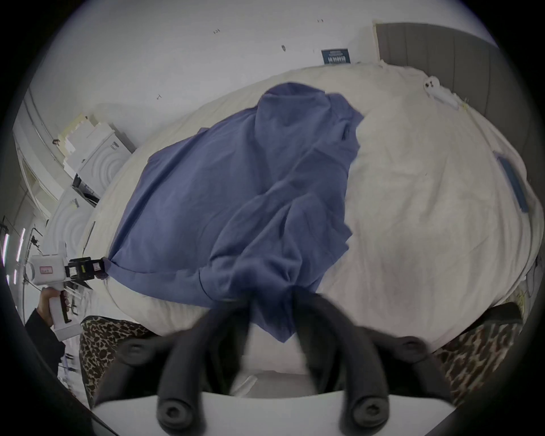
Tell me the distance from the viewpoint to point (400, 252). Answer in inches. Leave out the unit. 4.7
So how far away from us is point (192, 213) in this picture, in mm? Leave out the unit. 227
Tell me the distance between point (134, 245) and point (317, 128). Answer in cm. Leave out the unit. 40.7
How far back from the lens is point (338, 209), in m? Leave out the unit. 0.159
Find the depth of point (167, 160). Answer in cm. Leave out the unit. 36.3
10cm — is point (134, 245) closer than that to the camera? no
